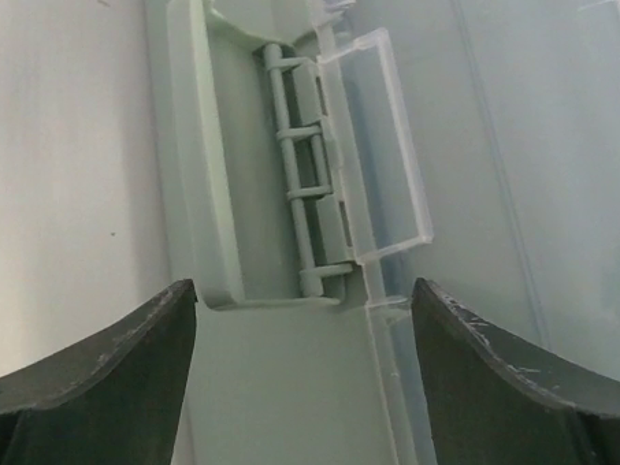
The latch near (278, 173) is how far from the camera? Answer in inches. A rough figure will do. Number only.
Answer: 7
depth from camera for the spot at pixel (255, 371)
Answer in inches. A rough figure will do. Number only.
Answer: 8
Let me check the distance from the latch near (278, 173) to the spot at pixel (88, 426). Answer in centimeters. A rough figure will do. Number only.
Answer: 12
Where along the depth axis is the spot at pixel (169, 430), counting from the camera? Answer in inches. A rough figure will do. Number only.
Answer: 5
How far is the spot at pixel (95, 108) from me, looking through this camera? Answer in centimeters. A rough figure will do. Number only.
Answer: 22
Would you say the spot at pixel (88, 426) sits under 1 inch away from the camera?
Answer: Nope.
